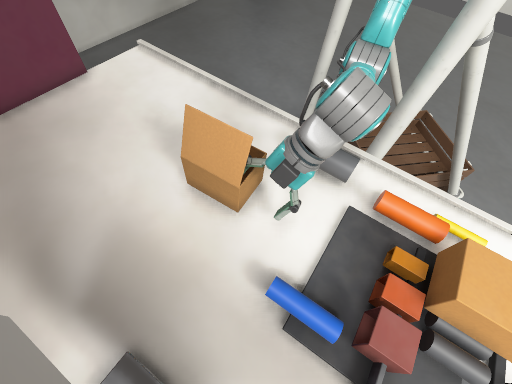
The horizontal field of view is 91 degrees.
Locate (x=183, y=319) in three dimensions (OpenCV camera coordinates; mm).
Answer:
(-115, 202, 401)

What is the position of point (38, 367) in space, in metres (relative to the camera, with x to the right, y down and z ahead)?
(-0.248, 0.200, 0.288)

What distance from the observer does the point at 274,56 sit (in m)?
2.261

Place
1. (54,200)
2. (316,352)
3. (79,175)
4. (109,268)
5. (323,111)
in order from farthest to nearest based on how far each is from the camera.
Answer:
(79,175) > (54,200) > (109,268) > (316,352) > (323,111)

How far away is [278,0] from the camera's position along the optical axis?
9.592ft

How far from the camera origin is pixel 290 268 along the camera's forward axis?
460 millimetres

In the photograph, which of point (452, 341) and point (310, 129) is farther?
point (452, 341)

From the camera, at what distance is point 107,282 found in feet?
1.382

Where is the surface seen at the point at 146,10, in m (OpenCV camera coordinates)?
(-1.008, -1.670, 2.327)

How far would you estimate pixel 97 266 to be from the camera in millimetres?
434

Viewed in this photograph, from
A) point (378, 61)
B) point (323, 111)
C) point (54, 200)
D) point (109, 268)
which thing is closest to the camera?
point (323, 111)

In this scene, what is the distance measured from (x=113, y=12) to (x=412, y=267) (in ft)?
8.999

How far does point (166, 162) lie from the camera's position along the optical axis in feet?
1.862

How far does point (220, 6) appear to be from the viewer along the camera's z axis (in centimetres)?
271.3

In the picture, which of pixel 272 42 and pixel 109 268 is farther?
pixel 272 42

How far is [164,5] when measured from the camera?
2.450 m

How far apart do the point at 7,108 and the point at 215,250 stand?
623 millimetres

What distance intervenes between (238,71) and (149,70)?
1.495 m

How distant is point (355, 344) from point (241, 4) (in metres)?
3.337

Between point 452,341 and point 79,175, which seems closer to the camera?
point 452,341

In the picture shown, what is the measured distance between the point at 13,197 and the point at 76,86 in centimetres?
35.1

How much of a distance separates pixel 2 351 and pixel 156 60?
2.520 ft

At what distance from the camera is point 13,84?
594mm
